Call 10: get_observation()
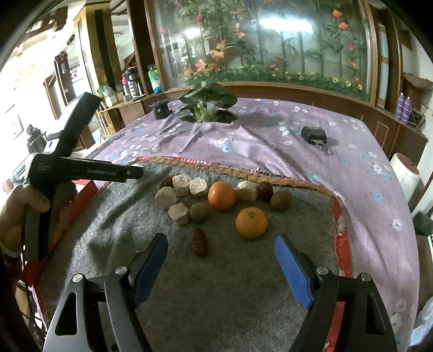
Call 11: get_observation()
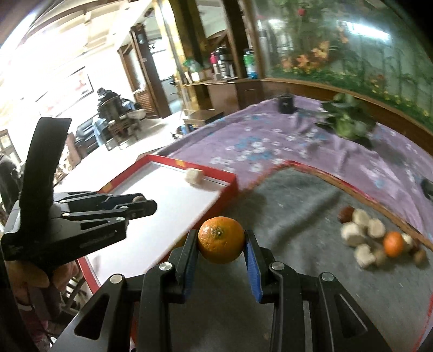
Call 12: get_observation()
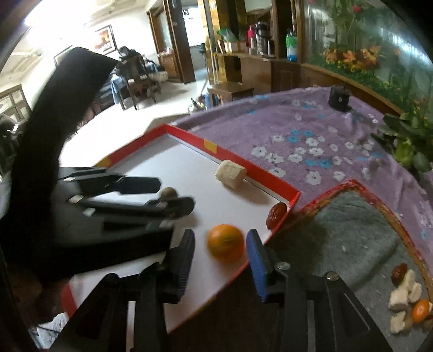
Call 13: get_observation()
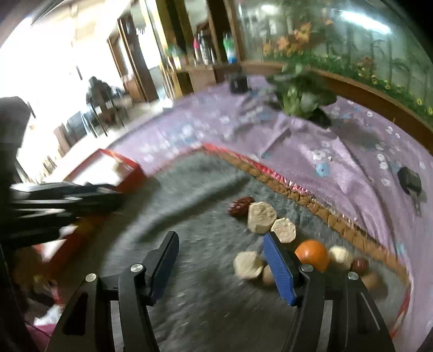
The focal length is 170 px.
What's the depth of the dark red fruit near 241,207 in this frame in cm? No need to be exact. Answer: ~17 cm
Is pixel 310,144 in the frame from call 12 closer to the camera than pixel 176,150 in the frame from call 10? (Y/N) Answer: Y
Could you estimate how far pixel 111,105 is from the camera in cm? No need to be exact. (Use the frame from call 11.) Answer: ~219 cm
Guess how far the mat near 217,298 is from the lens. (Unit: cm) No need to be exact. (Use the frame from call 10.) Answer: ~13 cm
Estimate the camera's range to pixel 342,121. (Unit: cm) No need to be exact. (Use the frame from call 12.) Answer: ~29 cm
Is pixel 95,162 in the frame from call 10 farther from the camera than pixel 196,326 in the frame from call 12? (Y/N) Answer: Y
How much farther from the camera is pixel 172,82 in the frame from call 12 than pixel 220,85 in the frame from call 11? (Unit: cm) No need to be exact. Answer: 188 cm
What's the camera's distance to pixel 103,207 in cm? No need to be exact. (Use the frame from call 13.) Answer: ~11 cm
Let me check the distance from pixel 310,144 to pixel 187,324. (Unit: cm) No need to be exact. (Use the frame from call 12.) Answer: ~30 cm
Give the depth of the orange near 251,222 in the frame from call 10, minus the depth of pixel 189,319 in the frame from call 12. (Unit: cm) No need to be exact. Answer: 7 cm
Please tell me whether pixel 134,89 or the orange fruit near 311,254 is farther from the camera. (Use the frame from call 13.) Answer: Pixel 134,89
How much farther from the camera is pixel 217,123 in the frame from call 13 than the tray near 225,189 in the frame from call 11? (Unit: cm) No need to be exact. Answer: 10 cm
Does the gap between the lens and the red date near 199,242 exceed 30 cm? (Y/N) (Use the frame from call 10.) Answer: N
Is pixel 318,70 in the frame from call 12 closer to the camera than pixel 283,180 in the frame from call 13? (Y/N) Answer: N
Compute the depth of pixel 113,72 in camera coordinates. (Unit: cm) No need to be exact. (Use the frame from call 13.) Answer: ~298 cm
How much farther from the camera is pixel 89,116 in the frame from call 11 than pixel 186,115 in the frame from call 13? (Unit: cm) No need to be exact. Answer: 275 cm
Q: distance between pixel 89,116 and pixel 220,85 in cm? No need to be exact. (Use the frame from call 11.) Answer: ~403 cm
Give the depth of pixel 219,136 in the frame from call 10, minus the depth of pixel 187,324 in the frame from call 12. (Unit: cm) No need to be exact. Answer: 24 cm
